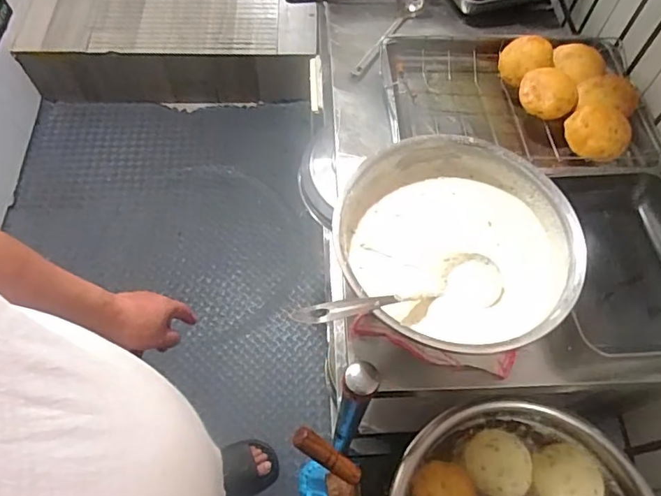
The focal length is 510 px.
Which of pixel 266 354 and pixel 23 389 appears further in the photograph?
pixel 266 354

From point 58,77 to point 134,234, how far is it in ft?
2.054

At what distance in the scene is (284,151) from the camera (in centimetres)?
172.3

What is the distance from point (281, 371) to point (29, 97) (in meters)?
1.184

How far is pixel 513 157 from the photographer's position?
638mm

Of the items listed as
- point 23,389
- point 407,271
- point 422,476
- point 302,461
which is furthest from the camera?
point 302,461

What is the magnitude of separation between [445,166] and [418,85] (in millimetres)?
219

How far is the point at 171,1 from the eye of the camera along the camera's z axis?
1681mm

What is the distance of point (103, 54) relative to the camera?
62.60 inches

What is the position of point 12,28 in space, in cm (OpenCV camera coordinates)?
(-95.5, -66.2, 152.7)

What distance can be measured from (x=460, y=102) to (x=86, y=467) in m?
0.709

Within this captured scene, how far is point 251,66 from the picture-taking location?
1.615 m

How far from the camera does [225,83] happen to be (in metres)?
1.657

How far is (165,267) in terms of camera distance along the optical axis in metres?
1.483

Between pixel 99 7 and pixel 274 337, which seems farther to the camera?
pixel 99 7

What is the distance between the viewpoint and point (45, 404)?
0.869 feet

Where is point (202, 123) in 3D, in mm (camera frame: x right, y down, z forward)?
(-436, -427, 1741)

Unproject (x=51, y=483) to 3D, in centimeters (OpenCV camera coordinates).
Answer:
(-13.0, 11.0, 24.5)

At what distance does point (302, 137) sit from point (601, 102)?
45.61 inches

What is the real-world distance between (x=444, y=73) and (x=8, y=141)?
1.548 m

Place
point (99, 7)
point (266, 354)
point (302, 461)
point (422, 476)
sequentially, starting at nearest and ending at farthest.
point (422, 476), point (302, 461), point (266, 354), point (99, 7)

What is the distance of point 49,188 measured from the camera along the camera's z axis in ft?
5.334

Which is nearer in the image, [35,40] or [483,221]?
[483,221]
